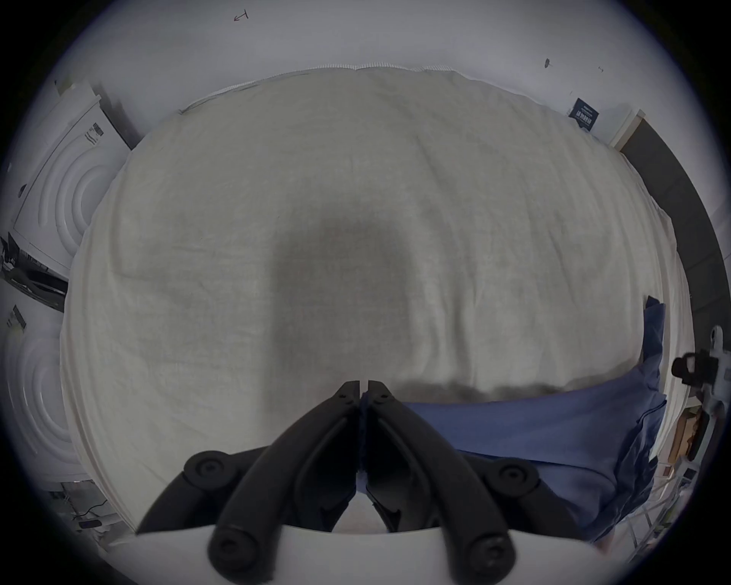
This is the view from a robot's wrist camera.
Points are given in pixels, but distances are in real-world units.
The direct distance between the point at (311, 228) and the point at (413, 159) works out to 13.5 centimetres.
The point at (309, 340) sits 14.6 centimetres from the camera.
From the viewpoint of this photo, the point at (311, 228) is 17.3 centimetres away.
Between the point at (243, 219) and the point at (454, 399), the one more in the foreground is the point at (454, 399).
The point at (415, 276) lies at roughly 15.9 centimetres from the camera.
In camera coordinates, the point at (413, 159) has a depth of 20.1 centimetres.
